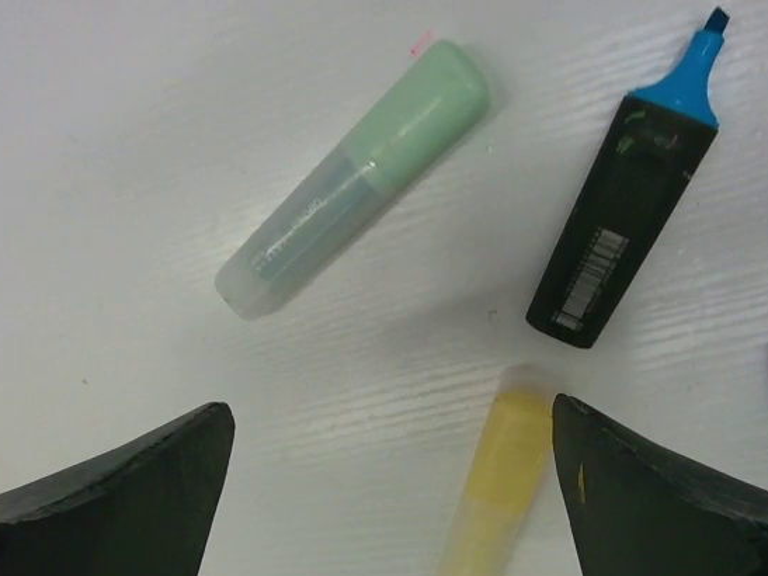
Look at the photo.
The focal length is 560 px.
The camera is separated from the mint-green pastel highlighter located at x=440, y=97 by 6 in.
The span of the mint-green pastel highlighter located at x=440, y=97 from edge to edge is 1 in.
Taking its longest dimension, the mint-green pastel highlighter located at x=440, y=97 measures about 5 in.
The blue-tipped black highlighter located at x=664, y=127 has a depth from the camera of 6 in.
